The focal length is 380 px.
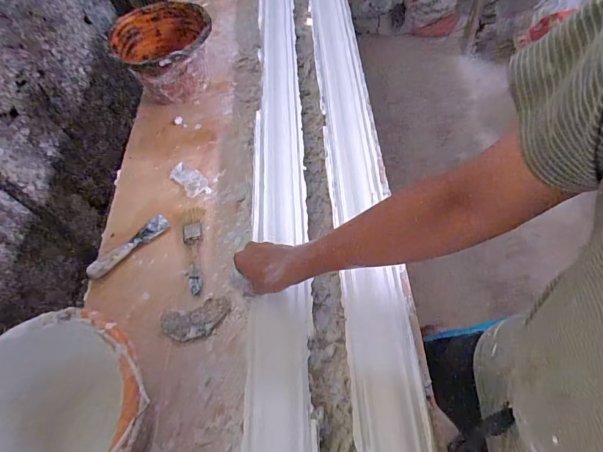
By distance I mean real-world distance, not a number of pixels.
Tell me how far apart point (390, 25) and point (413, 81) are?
16.44 inches

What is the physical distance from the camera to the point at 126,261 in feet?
2.509

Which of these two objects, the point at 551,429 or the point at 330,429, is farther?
the point at 330,429

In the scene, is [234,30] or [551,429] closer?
[551,429]

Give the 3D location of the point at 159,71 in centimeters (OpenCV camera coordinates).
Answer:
(-33.3, -36.3, 90.9)

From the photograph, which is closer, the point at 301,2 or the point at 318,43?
the point at 318,43

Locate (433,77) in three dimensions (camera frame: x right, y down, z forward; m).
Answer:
(0.730, -0.827, 2.099)

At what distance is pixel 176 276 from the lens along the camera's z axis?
738 mm

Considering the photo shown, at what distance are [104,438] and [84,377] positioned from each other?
9.1cm

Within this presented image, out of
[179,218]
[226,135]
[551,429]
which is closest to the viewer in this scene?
[551,429]

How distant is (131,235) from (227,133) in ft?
1.076

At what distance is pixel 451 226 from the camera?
423 mm

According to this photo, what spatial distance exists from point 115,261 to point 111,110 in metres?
1.148

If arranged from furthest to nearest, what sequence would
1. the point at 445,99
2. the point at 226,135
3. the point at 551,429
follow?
the point at 445,99 > the point at 226,135 > the point at 551,429

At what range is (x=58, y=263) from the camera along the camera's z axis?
4.062 feet

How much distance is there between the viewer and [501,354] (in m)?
0.512

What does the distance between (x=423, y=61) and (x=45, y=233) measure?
6.571ft

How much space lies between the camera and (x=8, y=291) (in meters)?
1.102

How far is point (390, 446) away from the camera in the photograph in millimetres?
506

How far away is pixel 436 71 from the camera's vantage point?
2111mm

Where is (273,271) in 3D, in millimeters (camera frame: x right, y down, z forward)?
(-37, 61, 515)

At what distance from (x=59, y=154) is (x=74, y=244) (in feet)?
1.057

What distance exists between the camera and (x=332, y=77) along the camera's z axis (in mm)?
972
